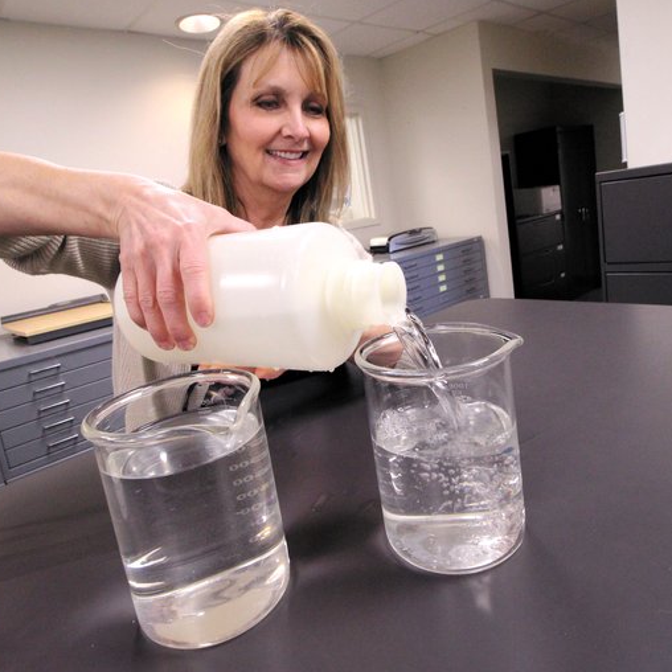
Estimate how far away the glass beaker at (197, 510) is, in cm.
39.5
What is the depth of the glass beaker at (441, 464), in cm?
43.6
